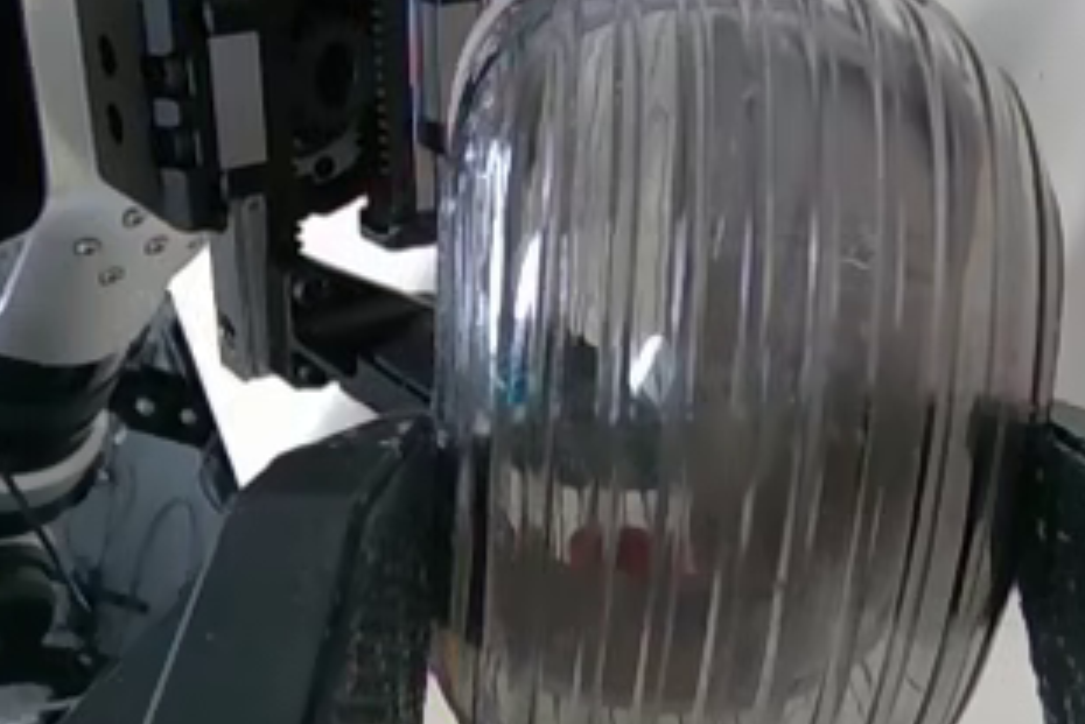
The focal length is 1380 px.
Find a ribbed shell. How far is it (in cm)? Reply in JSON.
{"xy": [729, 417], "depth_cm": 8.5}
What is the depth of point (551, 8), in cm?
9.6
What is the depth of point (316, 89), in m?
0.195
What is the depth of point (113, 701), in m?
0.066
